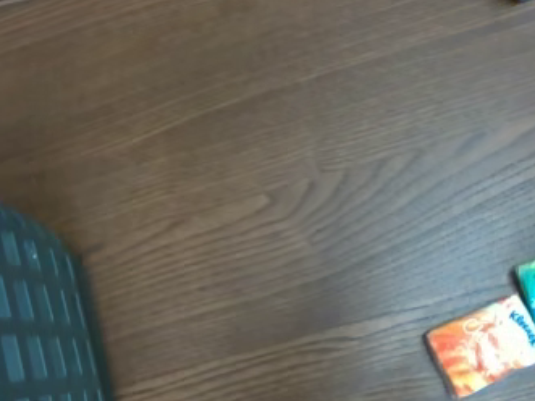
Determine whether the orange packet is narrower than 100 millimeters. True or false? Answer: true
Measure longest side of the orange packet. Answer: 73 millimeters
